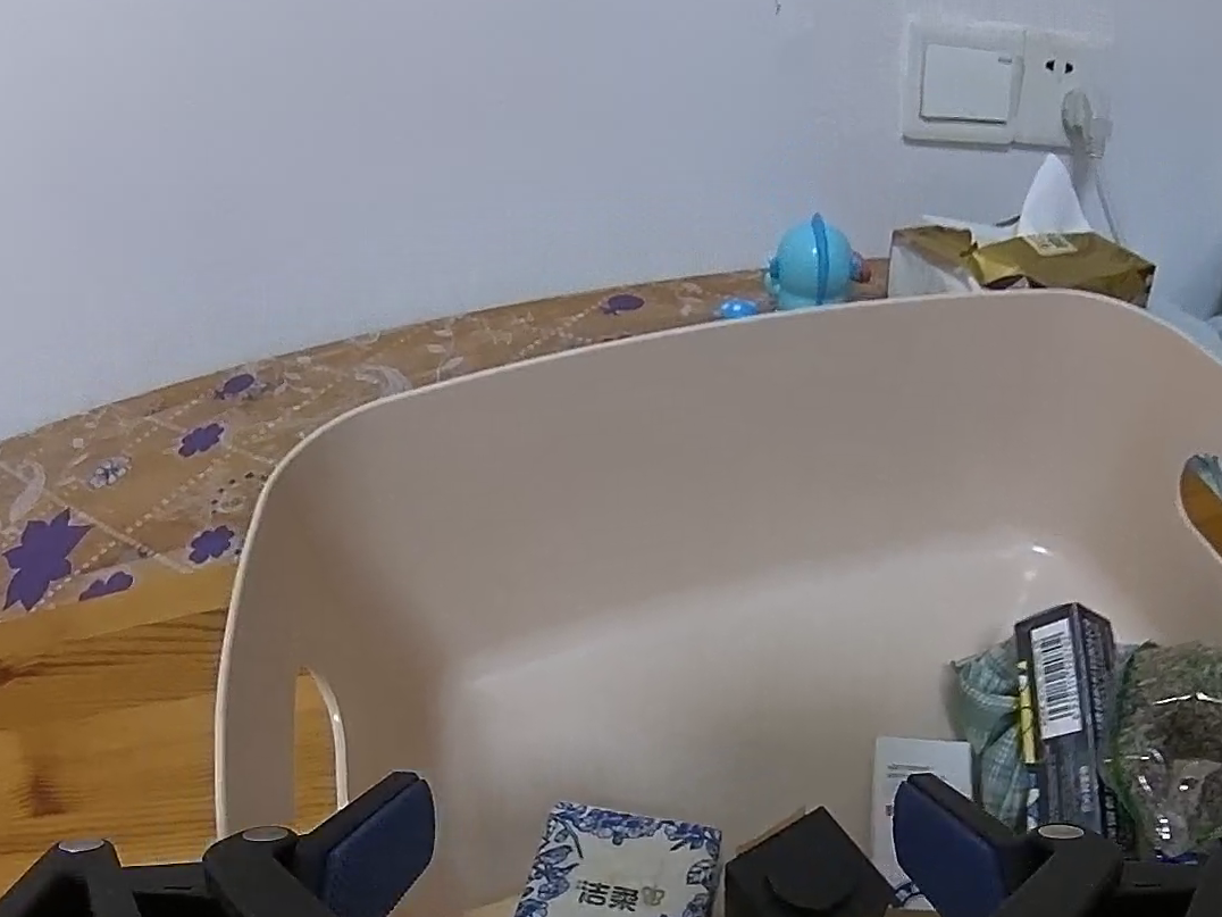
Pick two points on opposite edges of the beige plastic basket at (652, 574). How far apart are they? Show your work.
Real span ≈ 16.3 cm
Edges: (775, 316), (862, 829)
Span in the image = √((862 - 775)² + (829 - 316)²) = 520 px
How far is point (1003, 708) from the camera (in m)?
0.244
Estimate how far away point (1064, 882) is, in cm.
8.3
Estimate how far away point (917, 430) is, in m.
0.290
